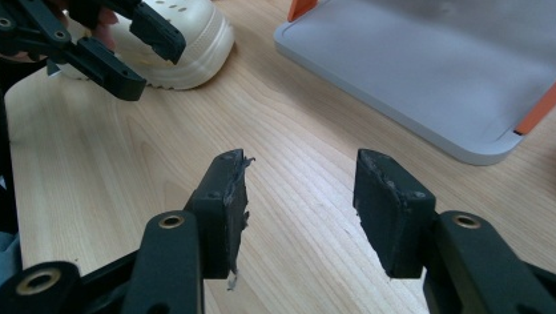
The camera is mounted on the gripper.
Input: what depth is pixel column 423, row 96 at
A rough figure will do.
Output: about 22 cm
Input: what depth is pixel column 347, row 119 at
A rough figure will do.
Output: about 24 cm
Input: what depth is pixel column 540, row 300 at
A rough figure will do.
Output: about 5 cm
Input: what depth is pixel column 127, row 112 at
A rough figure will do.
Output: about 31 cm
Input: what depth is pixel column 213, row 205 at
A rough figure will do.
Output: about 7 cm
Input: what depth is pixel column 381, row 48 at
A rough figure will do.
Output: about 26 cm
